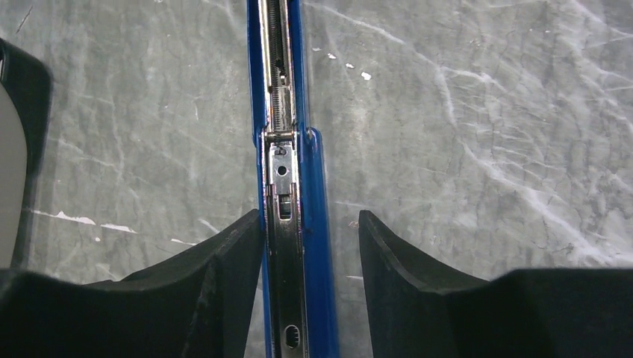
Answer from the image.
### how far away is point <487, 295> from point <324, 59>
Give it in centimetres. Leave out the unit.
14.9

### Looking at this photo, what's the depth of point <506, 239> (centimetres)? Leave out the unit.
15.8

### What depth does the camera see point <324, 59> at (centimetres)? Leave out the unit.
16.6

